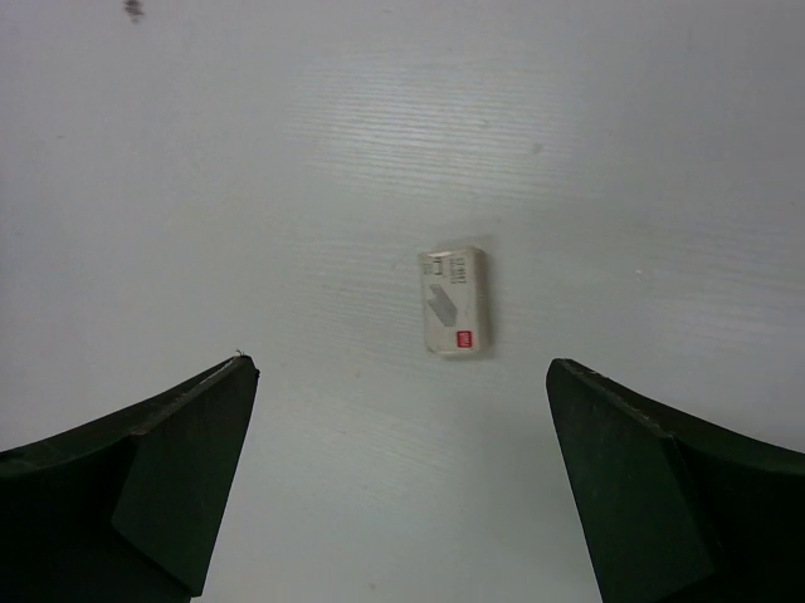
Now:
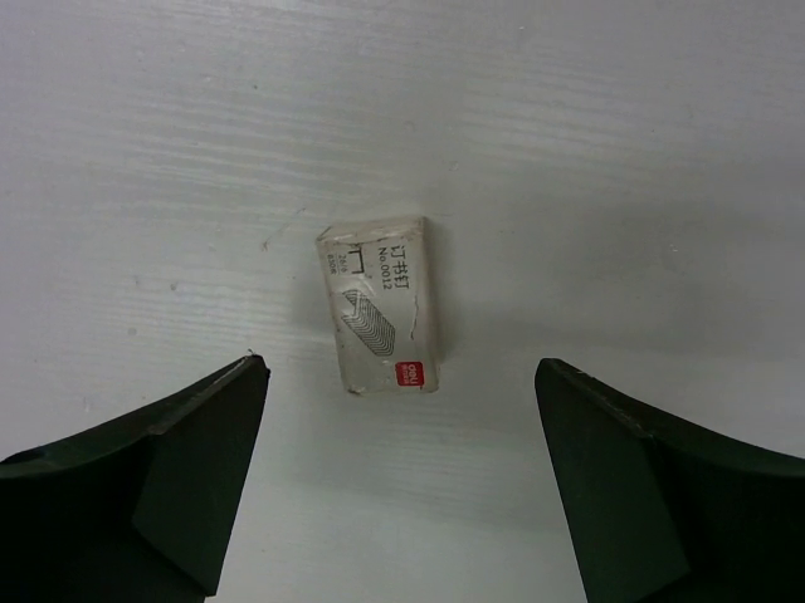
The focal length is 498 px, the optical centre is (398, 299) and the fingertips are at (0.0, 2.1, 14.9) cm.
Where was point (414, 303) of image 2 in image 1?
[468, 292]
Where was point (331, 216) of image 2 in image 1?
[429, 249]
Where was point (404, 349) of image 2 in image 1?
[462, 322]
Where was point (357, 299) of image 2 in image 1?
[437, 290]
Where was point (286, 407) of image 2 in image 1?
[392, 361]
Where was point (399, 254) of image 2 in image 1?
[460, 263]
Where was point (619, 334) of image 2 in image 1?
[613, 337]
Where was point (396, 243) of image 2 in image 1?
[459, 256]
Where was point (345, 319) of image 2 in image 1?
[429, 302]
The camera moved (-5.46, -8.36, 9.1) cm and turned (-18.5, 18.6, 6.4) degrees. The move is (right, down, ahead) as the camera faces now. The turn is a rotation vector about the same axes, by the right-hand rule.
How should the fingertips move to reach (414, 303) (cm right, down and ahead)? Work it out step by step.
In image 1: (468, 292)
Lens distortion: small
With the camera's turn undone = (468, 292) rotated by (18.5, -18.6, -6.4) degrees = (292, 124)
Disparity in y = 124 − 303 = -179 px
Pixels from centre = 124 − 299 = -175 px
Depth = (focal length × move down − pixels from centre × move ahead) ÷ disparity = (498 × (-8.36) − (-175) × 9.1) ÷ (-179) = (-4163.28 − (-1592.5)) ÷ (-179) = -2570.78 ÷ (-179) = 14.4 cm
Right of the camera = (x − centre x) × depth ÷ focal length = (414 − 398) × 14.4 ÷ 498 = 0.5 cm
Down from the camera = (y − centre y) × depth ÷ focal length = (303 − 299) × 14.4 ÷ 498 = 0.1 cm
From the fingertips = (right, down, depth) − fingertips = (0.5, 0.1, 14.4) − (0.0, 2.1, 14.9) = (0.5, -2.0, -0.5) cm
If I closed now, would that point be between the fingertips? maybe
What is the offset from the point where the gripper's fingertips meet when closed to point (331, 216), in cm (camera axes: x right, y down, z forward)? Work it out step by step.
In image 1: (429, 249)
Lens distortion: small
With the camera's turn undone = (429, 249) rotated by (18.5, -18.6, -6.4) degrees = (241, 74)
Disparity in y = 74 − 216 = -142 px
Pixels from centre = 74 − 299 = -225 px
Depth = (focal length × move down − pixels from centre × move ahead) ÷ disparity = (498 × (-8.36) − (-225) × 9.1) ÷ (-142) = (-4163.28 − (-2047.5)) ÷ (-142) = -2115.78 ÷ (-142) = 14.9 cm
Right of the camera = (x − centre x) × depth ÷ focal length = (331 − 398) × 14.9 ÷ 498 = -2.0 cm
Down from the camera = (y − centre y) × depth ÷ focal length = (216 − 299) × 14.9 ÷ 498 = -2.5 cm
From the fingertips = (right, down, depth) − fingertips = (-2.0, -2.5, 14.9) − (0.0, 2.1, 14.9) = (-2.0, -4.6, 0.0) cm
If I closed now, would that point be between the fingertips? no
